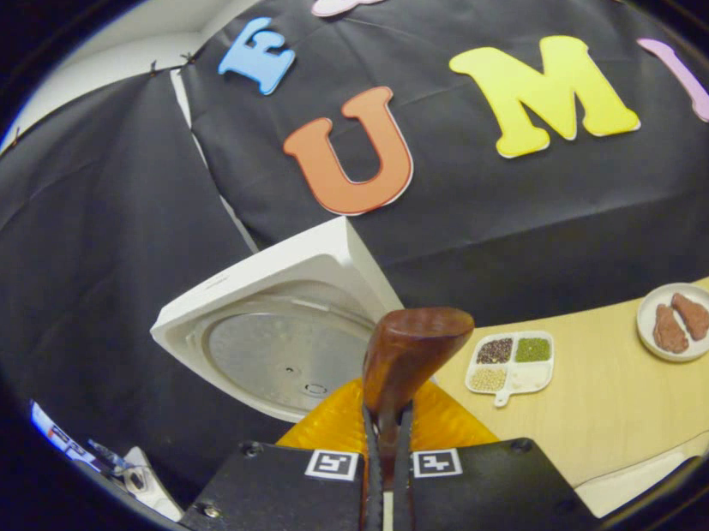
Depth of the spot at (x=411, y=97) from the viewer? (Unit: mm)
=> Seen from the camera, the spot at (x=411, y=97) lies at a depth of 489 mm.
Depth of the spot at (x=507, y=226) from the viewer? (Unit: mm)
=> Seen from the camera, the spot at (x=507, y=226) lies at a depth of 519 mm.
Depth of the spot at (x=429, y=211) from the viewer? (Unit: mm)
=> Seen from the camera, the spot at (x=429, y=211) lies at a depth of 589 mm.
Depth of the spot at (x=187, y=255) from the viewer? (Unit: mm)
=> Seen from the camera, the spot at (x=187, y=255) lies at a depth of 736 mm.
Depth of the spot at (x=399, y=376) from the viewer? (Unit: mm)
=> Seen from the camera, the spot at (x=399, y=376) lies at a depth of 85 mm.
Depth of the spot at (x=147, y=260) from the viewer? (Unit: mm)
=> Seen from the camera, the spot at (x=147, y=260) lies at a depth of 757 mm.
